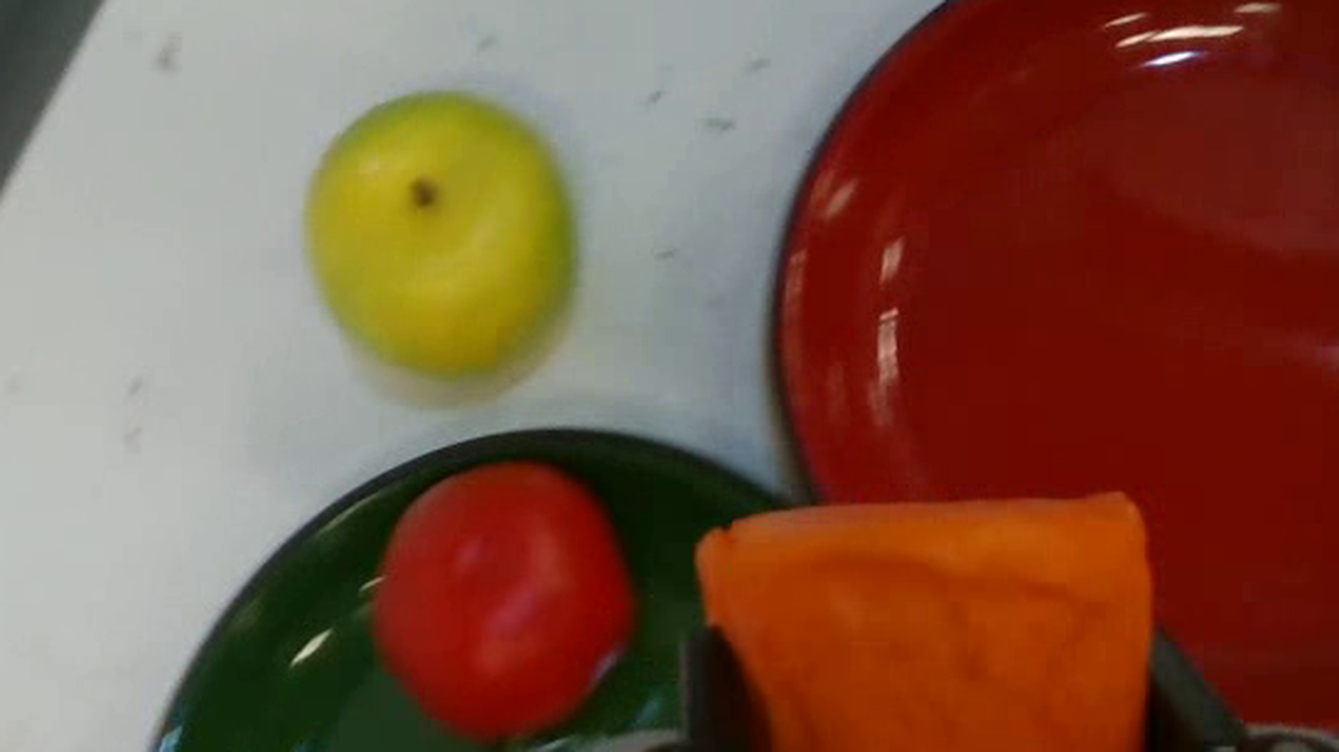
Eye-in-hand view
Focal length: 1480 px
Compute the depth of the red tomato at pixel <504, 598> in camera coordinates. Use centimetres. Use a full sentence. The estimated depth of the red tomato at pixel <504, 598> from the camera is 38 cm.
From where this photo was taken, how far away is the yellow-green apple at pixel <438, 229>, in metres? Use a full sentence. The yellow-green apple at pixel <438, 229> sits 0.42 m from the camera.
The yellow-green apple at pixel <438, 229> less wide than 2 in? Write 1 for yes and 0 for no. 0
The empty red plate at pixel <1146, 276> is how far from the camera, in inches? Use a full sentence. The range from the camera to the empty red plate at pixel <1146, 276> is 17 in.
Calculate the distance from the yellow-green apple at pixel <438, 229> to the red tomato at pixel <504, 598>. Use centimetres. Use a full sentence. distance from the yellow-green apple at pixel <438, 229> to the red tomato at pixel <504, 598> is roughly 11 cm
